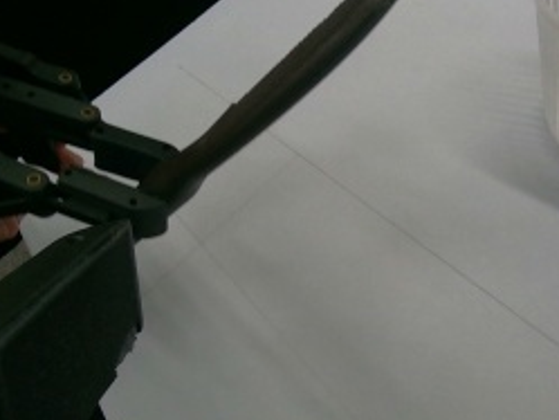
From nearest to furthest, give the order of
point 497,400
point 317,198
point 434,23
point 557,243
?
1. point 497,400
2. point 557,243
3. point 317,198
4. point 434,23

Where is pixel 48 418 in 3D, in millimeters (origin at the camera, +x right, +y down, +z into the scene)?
(-30, 27, 67)

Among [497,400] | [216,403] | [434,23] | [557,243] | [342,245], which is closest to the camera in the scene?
[497,400]

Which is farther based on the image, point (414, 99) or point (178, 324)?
point (414, 99)

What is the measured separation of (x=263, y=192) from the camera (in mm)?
344

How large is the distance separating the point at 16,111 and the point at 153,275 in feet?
0.523

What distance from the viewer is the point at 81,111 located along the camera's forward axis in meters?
0.209

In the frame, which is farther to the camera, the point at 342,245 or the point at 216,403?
the point at 342,245

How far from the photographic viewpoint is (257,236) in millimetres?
324

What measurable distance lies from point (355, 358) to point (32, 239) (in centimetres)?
29.7

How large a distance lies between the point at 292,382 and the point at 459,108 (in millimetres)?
201

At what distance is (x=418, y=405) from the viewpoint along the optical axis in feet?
0.738

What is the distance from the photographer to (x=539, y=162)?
0.266 metres

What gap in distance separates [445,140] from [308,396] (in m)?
0.175

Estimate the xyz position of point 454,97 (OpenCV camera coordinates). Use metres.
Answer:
(0.118, -0.076, 0.318)

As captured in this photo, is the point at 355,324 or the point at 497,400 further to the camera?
the point at 355,324

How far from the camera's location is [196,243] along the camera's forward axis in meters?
0.342

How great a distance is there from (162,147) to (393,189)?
5.98 inches

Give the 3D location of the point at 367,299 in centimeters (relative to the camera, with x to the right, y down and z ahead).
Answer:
(4.9, 5.0, 26.7)

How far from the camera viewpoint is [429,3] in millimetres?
382

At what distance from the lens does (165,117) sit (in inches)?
17.40

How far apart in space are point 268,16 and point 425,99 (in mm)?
206

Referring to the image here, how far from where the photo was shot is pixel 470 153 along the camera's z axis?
0.289m
